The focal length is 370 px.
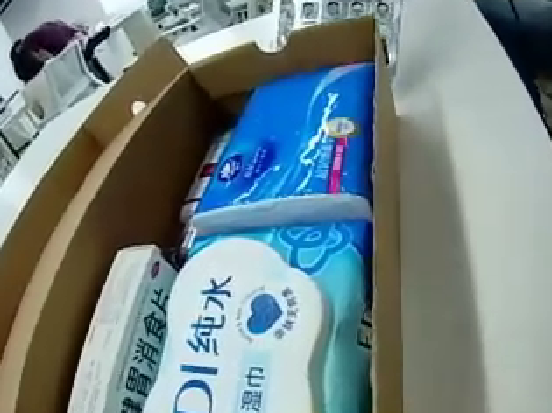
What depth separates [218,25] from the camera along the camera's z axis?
221.5cm

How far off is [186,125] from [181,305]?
0.161m

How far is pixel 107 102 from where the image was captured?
34.0 centimetres

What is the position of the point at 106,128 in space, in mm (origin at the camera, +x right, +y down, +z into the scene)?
(-185, -87, 363)

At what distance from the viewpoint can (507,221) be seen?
7.28 inches

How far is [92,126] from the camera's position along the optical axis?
363 millimetres

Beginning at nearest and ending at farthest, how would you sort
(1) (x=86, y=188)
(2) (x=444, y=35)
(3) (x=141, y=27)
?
(1) (x=86, y=188) < (2) (x=444, y=35) < (3) (x=141, y=27)

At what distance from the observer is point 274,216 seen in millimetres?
176

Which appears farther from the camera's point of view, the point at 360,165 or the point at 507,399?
the point at 360,165

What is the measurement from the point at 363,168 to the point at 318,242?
0.043 meters

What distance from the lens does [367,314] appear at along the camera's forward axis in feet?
0.452

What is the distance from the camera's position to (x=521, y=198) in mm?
191

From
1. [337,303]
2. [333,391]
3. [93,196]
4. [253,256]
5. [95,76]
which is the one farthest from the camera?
[95,76]

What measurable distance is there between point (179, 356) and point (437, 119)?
9.70 inches

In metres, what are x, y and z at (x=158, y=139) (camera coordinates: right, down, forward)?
(-0.083, -0.048, 0.248)

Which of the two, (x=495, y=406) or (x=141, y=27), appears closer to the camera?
(x=495, y=406)

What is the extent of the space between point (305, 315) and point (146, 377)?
9.0 centimetres

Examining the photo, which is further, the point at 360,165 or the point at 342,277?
the point at 360,165

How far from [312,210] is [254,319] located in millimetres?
57

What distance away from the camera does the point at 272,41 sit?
1.769 feet

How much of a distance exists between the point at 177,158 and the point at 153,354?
0.143m

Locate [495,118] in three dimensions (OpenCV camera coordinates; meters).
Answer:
(0.164, -0.076, 0.248)

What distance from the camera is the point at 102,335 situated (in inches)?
6.22
